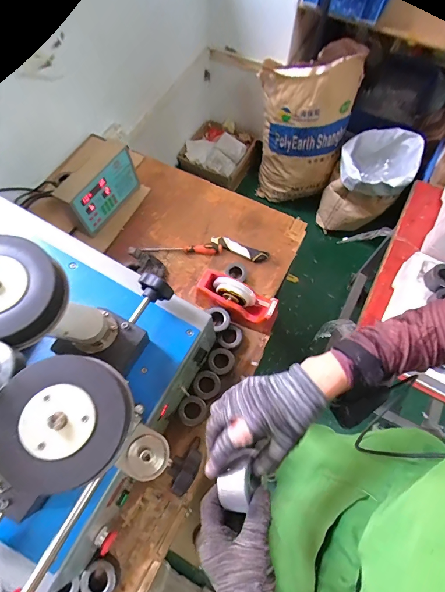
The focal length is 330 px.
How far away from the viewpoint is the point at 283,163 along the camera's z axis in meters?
1.533

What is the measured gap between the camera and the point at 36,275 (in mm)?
392

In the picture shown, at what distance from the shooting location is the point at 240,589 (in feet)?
0.978

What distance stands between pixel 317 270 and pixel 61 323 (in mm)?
1322

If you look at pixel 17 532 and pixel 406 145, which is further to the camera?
pixel 406 145

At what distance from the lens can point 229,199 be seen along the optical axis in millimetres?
955

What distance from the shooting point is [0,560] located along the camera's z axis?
0.465m

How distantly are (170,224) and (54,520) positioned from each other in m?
0.716

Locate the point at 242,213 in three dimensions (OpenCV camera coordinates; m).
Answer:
(0.060, -0.246, 0.965)

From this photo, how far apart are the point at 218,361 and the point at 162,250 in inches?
14.01

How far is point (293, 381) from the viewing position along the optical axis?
1.196 feet

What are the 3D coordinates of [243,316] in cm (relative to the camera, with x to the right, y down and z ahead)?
(5.0, 4.8, 77.3)

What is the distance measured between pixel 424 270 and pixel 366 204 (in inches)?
32.62

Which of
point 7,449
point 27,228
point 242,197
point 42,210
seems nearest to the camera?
point 7,449

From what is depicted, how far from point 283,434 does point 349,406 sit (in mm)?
91

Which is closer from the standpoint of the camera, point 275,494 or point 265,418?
point 265,418

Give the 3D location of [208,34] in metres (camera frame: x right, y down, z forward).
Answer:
(-0.062, -1.143, 1.421)

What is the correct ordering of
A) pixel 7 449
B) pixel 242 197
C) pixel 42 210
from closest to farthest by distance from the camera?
1. pixel 7 449
2. pixel 42 210
3. pixel 242 197

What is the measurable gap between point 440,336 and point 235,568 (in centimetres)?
31.9

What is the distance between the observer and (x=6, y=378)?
34.4 centimetres

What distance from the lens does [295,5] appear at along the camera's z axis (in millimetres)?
1222

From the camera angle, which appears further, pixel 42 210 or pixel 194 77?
pixel 194 77

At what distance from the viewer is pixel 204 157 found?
5.474ft
